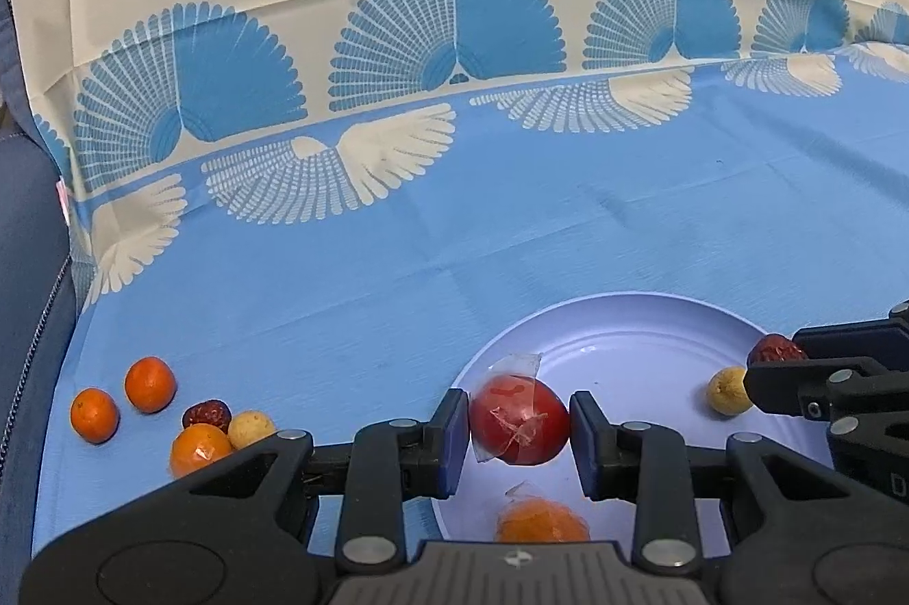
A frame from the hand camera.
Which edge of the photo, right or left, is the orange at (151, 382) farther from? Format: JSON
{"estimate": "right"}
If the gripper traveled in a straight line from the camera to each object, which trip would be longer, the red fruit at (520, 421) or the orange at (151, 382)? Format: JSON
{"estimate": "the orange"}
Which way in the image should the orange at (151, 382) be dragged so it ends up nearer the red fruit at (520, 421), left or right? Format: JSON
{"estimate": "right"}
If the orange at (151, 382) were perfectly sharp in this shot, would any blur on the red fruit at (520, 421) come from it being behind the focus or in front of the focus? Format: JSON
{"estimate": "in front of the focus"}
